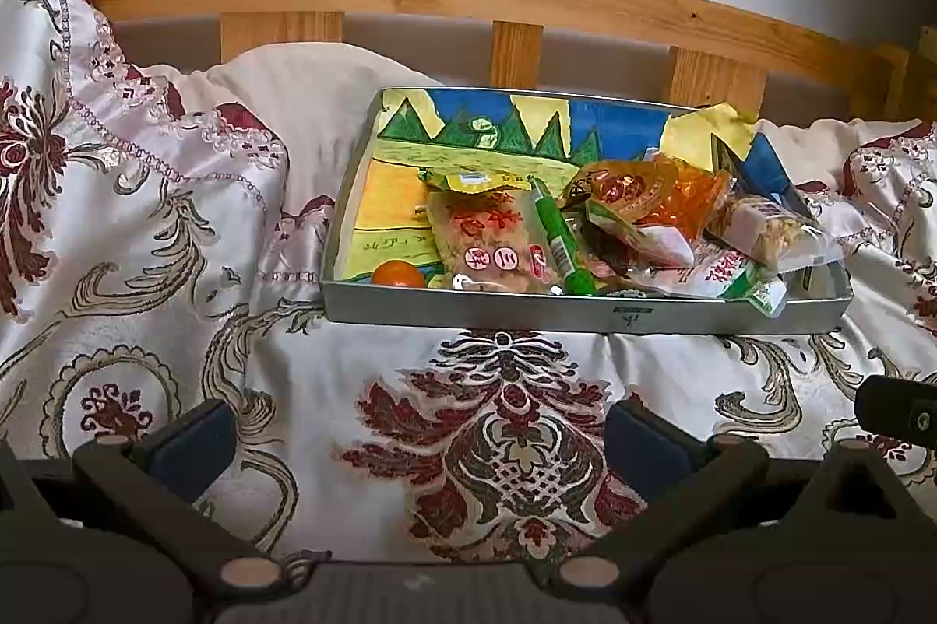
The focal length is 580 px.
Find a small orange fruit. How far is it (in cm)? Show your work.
Location: (397, 274)
Edges: (373, 272), (422, 275)
Span in pixels = √((422 - 373)² + (275 - 272)²) = 49 px
Real span ≈ 2.9 cm
Depth = focal length · real span / span in pixels = 580 · 2.9 / 49 = 34.3 cm
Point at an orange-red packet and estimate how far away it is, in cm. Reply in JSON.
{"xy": [658, 192], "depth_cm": 36.3}
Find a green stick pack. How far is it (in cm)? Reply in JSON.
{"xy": [561, 232], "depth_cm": 37.7}
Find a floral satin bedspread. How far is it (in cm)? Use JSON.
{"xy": [26, 208], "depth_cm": 28.1}
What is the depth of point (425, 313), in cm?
33.6
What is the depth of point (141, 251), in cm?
28.8
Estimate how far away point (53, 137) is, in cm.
34.2
